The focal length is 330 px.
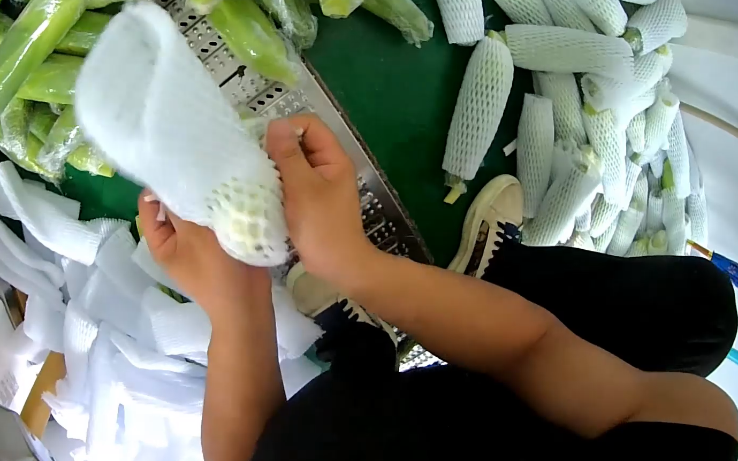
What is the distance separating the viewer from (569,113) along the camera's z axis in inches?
18.00

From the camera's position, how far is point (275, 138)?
0.721ft

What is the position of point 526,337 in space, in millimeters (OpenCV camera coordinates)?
(151, 101, 273)

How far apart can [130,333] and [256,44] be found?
0.46 m

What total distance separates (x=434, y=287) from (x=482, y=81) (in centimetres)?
30.5

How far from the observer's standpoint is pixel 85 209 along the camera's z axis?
1.174 feet

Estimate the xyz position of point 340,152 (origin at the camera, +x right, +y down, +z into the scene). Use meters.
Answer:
(-0.021, -0.060, 0.246)

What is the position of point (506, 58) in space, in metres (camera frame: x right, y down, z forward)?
(0.208, -0.237, 0.396)

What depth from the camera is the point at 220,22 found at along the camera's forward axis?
282 millimetres

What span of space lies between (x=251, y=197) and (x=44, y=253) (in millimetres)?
472

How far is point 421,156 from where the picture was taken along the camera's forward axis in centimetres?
49.3

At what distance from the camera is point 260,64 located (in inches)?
12.65

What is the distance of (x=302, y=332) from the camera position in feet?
1.52

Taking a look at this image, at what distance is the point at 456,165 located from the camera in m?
0.46

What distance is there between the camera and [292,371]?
47.5 centimetres

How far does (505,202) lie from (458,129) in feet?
0.48

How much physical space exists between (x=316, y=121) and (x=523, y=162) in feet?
1.36
